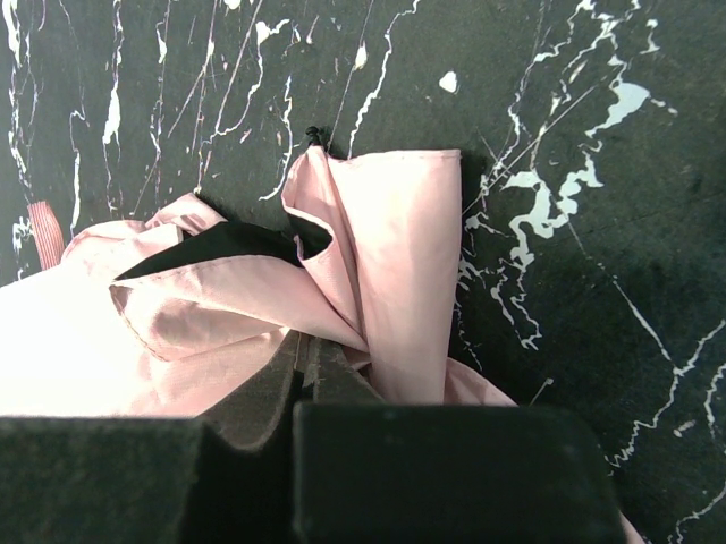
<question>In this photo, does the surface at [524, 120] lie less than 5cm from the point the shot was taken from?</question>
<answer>Nope</answer>
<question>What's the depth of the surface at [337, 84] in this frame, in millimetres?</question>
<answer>132mm</answer>
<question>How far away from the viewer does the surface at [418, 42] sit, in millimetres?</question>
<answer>115mm</answer>
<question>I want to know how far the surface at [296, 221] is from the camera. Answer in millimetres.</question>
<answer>145mm</answer>
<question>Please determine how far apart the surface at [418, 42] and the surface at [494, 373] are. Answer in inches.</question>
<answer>3in</answer>
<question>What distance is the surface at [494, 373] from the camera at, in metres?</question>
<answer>0.12m</answer>
